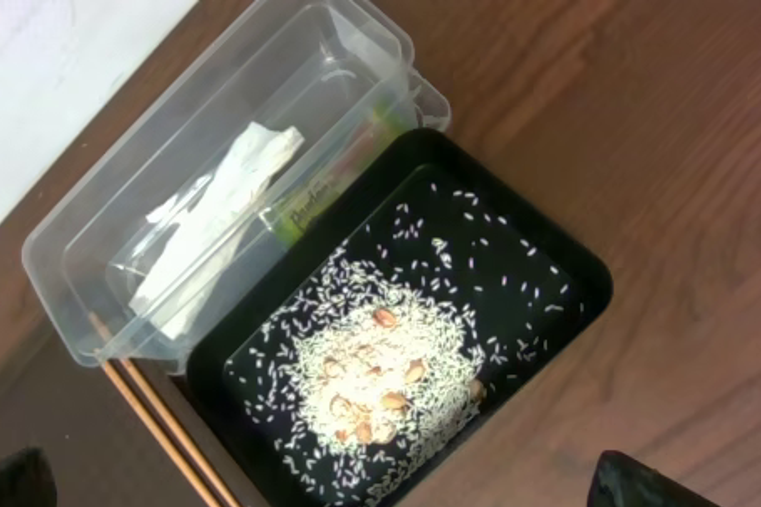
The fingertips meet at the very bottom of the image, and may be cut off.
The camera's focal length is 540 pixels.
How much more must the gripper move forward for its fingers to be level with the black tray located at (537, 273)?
Roughly 285 mm.
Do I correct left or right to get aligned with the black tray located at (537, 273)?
Right.
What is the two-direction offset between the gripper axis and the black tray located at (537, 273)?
Right: 156 mm, then down: 71 mm.
